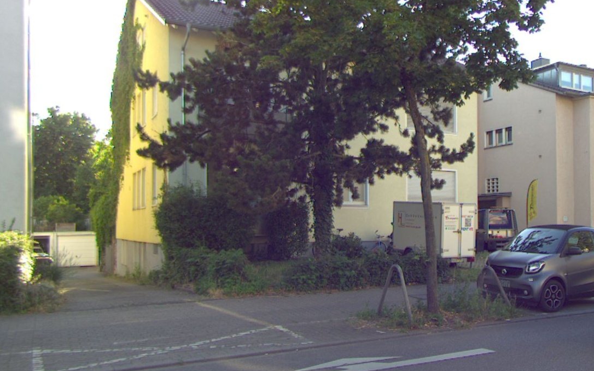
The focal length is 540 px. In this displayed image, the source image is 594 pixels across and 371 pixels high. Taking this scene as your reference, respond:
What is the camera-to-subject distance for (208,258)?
12.4 meters

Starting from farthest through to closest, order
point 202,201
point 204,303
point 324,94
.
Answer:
point 202,201 > point 324,94 > point 204,303

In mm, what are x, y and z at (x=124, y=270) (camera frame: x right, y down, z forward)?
(-7175, 3477, 23372)

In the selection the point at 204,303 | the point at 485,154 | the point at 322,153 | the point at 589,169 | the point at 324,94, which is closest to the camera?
the point at 204,303

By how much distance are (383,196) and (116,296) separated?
13057 millimetres

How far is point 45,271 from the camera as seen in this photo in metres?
11.8

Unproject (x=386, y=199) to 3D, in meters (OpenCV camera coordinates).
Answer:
(3.64, 0.53, 21.59)

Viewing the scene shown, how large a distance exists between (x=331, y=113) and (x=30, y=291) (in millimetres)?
6299

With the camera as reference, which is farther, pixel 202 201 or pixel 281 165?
pixel 202 201

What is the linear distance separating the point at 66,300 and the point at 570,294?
9911mm

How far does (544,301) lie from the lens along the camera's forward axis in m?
9.38

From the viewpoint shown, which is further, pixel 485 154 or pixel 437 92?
pixel 485 154

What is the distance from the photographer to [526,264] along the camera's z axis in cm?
960

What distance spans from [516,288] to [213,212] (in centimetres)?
888

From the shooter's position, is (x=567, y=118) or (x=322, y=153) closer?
(x=322, y=153)

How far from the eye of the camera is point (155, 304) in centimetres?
988

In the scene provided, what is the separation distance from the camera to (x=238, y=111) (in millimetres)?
14321

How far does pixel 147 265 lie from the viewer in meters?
20.1

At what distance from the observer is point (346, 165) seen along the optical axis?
11.8 m

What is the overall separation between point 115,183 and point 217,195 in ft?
54.9

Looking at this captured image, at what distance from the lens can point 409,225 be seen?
16.4 m

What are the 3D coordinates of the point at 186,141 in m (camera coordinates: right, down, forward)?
(-2.81, -1.07, 14.30)

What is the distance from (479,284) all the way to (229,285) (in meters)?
5.07
